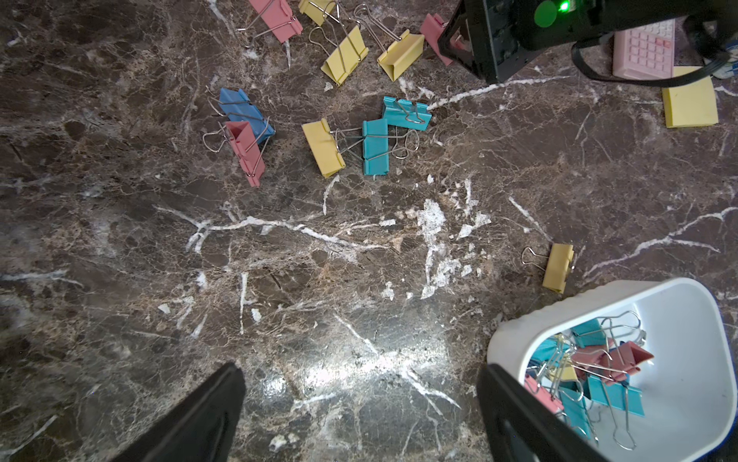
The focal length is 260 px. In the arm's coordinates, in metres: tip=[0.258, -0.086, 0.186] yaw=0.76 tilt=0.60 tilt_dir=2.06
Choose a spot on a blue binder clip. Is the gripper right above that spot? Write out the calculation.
Blue binder clip: at (408, 114)
Spot straight below the gripper: (330, 301)
Gap right in the picture ≈ 0.077 m
Gap up in the picture ≈ 0.178 m
Picture right, in the arm's axes = (cos(yaw), sin(yaw)) = (cos(0.76), sin(0.76)) = (0.725, 0.689)
Picture up, in the arm's axes = (-sin(yaw), cos(yaw)) = (-0.689, 0.725)
Move = gap right · picture right + gap up · picture up = 0.077 · (0.725, 0.689) + 0.178 · (-0.689, 0.725) = (-0.067, 0.182) m
New position = tip + move = (0.258, -0.086) + (-0.067, 0.182) = (0.191, 0.096) m
Length of the move = √((-0.067)² + 0.182²) = 0.194 m
Lined up (within 0.02 m)? 0.194 ≥ 0.02, so no
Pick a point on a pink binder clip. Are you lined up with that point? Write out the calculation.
Pink binder clip: at (434, 24)
Spot straight below the gripper: (330, 301)
Gap right in the picture ≈ 0.112 m
Gap up in the picture ≈ 0.282 m
Picture right, in the arm's axes = (cos(yaw), sin(yaw)) = (cos(0.76), sin(0.76)) = (0.725, 0.689)
Picture up, in the arm's axes = (-sin(yaw), cos(yaw)) = (-0.689, 0.725)
Move = gap right · picture right + gap up · picture up = 0.112 · (0.725, 0.689) + 0.282 · (-0.689, 0.725) = (-0.113, 0.282) m
New position = tip + move = (0.258, -0.086) + (-0.113, 0.282) = (0.145, 0.196) m
Length of the move = √((-0.113)² + 0.282²) = 0.304 m
Lined up (within 0.02 m)? 0.304 ≥ 0.02, so no
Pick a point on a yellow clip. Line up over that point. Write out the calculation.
Yellow clip: at (321, 141)
Spot straight below the gripper: (330, 301)
Gap right in the picture ≈ -0.011 m
Gap up in the picture ≈ 0.148 m
Picture right, in the arm's axes = (cos(yaw), sin(yaw)) = (cos(0.76), sin(0.76)) = (0.725, 0.689)
Picture up, in the arm's axes = (-sin(yaw), cos(yaw)) = (-0.689, 0.725)
Move = gap right · picture right + gap up · picture up = -0.011 · (0.725, 0.689) + 0.148 · (-0.689, 0.725) = (-0.110, 0.100) m
New position = tip + move = (0.258, -0.086) + (-0.110, 0.100) = (0.148, 0.014) m
Length of the move = √((-0.110)² + 0.100²) = 0.149 m
Already lined up (within 0.02 m)? 0.149 ≥ 0.02, so no
